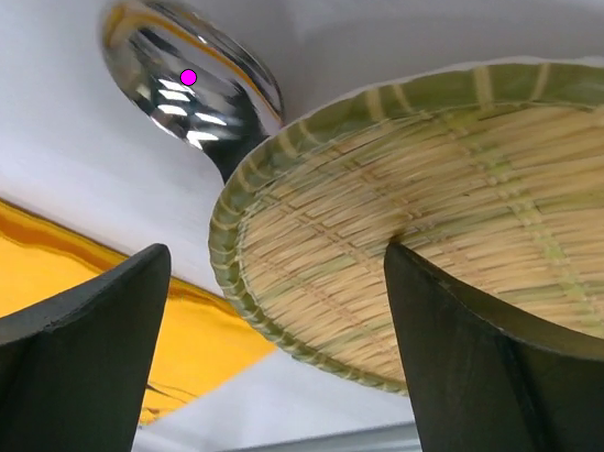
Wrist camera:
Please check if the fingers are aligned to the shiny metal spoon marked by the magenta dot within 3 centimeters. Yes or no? No
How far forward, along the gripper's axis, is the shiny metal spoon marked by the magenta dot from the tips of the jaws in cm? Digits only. 1.5
